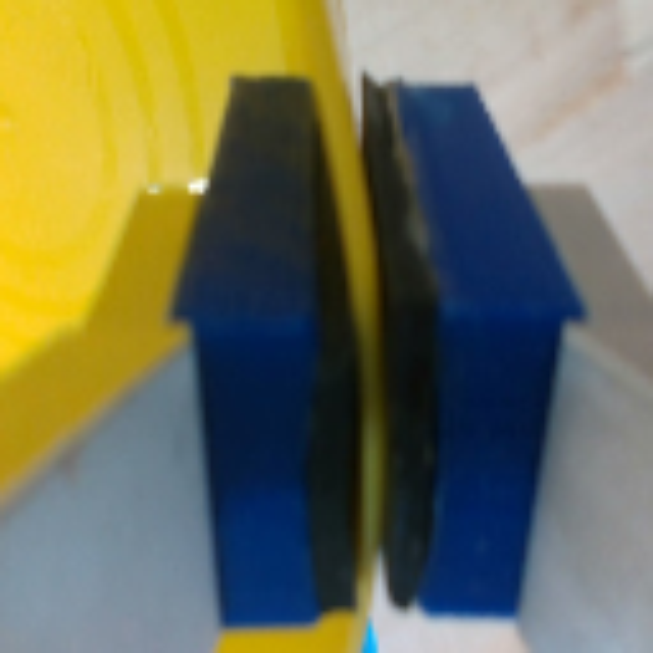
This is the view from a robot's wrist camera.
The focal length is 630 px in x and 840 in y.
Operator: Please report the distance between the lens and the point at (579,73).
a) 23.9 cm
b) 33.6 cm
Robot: a
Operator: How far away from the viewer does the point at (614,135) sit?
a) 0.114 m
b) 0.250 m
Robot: b
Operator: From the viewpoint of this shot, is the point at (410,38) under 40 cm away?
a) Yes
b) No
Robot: a
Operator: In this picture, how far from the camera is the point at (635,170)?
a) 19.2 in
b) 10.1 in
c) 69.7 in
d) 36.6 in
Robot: b
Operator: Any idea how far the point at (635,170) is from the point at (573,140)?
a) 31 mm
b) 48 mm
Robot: a
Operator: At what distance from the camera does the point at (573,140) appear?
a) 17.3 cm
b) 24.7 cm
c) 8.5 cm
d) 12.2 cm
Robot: b
